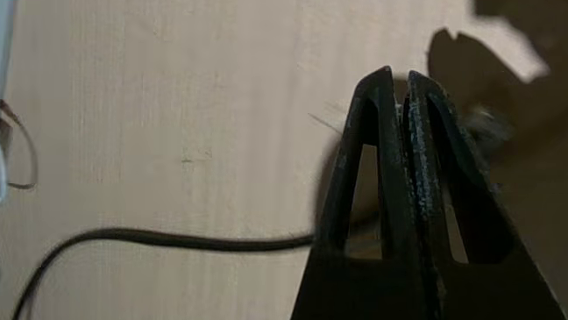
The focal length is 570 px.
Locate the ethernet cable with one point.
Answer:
[156,240]

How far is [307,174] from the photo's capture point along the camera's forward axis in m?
0.24

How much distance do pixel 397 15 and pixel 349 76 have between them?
0.03 metres

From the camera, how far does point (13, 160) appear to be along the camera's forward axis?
1.357 feet

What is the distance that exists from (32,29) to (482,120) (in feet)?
0.94

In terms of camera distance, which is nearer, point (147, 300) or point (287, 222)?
point (287, 222)

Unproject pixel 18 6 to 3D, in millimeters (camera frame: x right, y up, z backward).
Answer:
(-161, 95, -361)

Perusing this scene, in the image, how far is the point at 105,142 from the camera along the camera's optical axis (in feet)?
1.11

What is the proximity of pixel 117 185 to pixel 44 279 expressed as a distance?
13.8 cm

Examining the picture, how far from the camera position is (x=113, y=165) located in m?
0.34

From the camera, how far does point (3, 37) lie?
0.36 meters

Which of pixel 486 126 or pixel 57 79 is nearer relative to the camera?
pixel 486 126

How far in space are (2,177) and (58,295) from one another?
0.09m

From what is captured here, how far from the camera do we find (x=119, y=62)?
1.016 feet

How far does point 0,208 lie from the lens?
0.45m

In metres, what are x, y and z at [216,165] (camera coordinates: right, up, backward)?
(-0.031, -0.002, -0.280)

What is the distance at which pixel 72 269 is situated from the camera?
40.2cm

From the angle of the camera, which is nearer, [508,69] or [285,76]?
[508,69]
